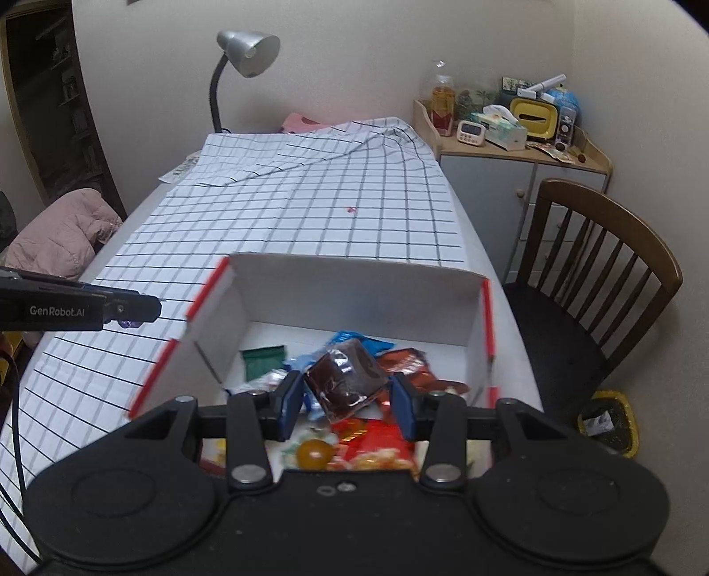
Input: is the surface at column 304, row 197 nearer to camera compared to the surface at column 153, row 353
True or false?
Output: False.
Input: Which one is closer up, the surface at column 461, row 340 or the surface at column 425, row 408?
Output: The surface at column 425, row 408.
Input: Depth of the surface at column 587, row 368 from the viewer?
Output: About 66.9 cm.
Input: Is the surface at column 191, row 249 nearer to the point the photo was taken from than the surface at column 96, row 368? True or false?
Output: False.
